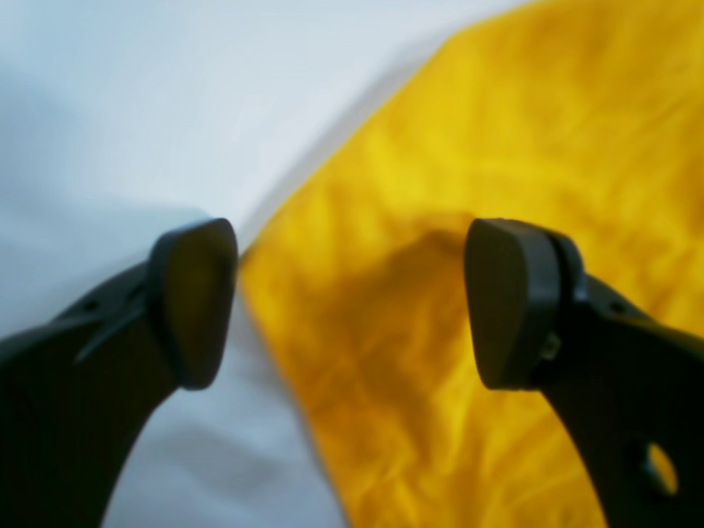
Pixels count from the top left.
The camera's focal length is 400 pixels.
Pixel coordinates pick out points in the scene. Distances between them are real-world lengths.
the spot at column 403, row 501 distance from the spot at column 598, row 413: 81 mm.
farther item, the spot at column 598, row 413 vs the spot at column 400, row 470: The spot at column 400, row 470.
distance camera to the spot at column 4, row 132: 132 mm.
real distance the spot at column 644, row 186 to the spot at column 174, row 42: 154 mm.
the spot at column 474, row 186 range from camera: 124 mm.
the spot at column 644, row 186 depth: 121 mm.
